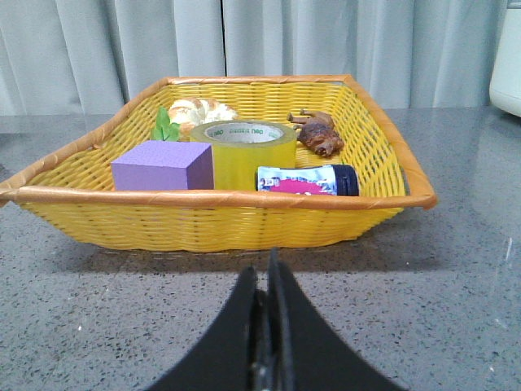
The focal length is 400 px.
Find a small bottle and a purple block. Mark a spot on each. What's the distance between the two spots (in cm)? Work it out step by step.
Small bottle: pixel (307, 180), depth ~ 30.7 cm
Purple block: pixel (164, 166), depth ~ 29.2 cm
Gap across the image ~ 10.7 cm
Depth gap = 30.7 - 29.2 = 1.5 cm
Distance = sqrt(gap across the image**2 + depth gap**2) = sqrt(10.7**2 + 1.5**2) = 10.8 cm
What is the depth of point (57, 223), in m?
0.282
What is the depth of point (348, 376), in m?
0.063
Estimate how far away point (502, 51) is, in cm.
63.3
